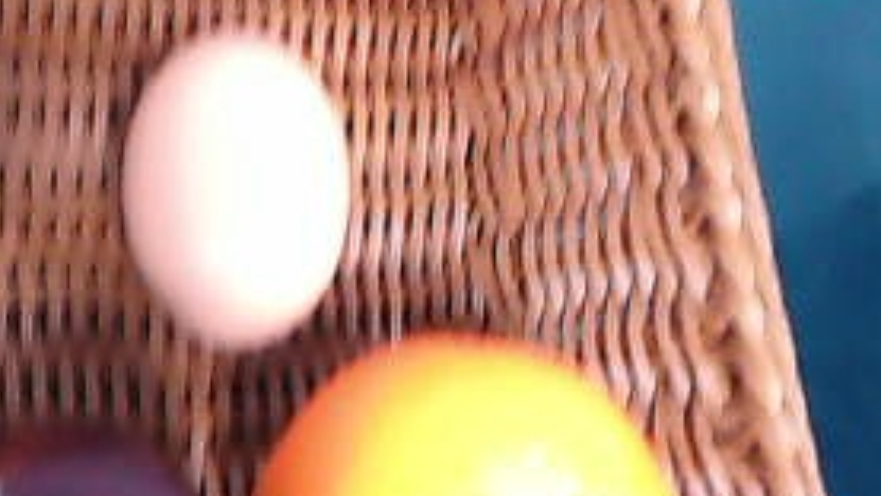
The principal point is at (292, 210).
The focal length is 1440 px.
[request] Express the location of the tan egg relative to the camera as a 3D vector in centimetres, with the axes being x right, y down, z forward.
[reply] (-1.1, -1.2, 26.5)
